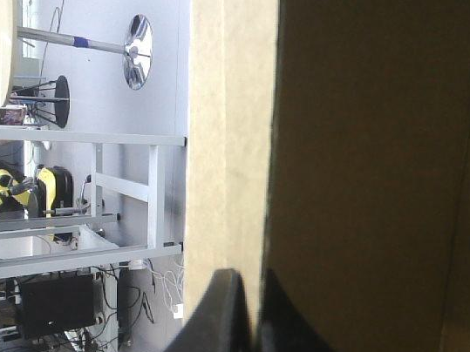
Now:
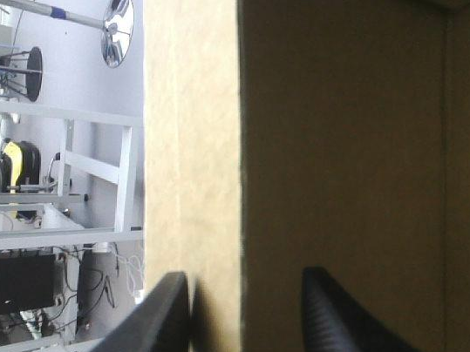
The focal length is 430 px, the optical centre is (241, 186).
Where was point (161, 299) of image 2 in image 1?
on the gripper
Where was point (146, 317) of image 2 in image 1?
on the gripper
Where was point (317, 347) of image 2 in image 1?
on the gripper
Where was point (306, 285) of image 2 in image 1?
on the gripper
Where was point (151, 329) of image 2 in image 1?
on the gripper
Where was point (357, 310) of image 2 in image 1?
on the gripper
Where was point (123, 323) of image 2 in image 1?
on the gripper
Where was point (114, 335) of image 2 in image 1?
on the gripper
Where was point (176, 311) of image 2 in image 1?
on the gripper
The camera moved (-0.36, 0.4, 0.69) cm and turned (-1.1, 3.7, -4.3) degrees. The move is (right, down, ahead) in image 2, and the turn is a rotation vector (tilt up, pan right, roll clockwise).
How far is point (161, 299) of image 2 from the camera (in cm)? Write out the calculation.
Same point in image 1: it moves with the camera, so can't triangulate
Estimated depth ≈ 9.9 cm
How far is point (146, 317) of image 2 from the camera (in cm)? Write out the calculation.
Same point in image 1: it moves with the camera, so can't triangulate
Estimated depth ≈ 9.1 cm
